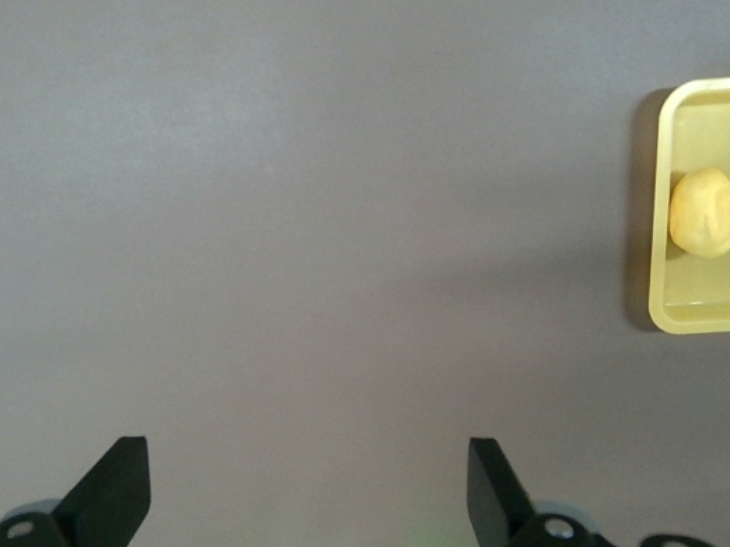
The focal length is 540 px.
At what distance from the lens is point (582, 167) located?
22.66 inches

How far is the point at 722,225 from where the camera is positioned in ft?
1.790

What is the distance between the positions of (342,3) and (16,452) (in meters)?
0.654

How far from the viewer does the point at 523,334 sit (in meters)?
0.616

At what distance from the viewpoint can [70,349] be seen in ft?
2.051

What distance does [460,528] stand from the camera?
2.204 ft

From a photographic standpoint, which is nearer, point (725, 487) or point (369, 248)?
point (369, 248)

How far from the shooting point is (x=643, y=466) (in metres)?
0.650

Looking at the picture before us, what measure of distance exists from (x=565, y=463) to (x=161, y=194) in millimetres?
558

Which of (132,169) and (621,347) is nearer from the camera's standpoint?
(132,169)

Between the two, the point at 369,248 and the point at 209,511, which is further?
the point at 209,511

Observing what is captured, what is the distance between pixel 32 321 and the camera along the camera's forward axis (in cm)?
61.8

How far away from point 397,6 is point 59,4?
34.6cm

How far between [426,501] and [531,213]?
1.195ft

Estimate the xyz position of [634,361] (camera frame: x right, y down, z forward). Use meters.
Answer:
(0.303, 0.099, 0.622)

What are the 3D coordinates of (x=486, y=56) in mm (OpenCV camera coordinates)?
(123, -219, 551)

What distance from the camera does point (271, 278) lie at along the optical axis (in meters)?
0.604

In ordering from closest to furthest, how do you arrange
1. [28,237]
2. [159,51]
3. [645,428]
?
[159,51], [28,237], [645,428]

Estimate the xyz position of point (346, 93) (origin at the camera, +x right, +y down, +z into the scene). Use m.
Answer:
(-0.019, -0.187, 0.560)

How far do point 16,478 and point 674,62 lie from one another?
0.894m

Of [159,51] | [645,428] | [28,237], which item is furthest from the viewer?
[645,428]

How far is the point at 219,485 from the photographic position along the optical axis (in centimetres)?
66.3

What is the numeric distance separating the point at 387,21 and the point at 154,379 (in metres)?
0.474
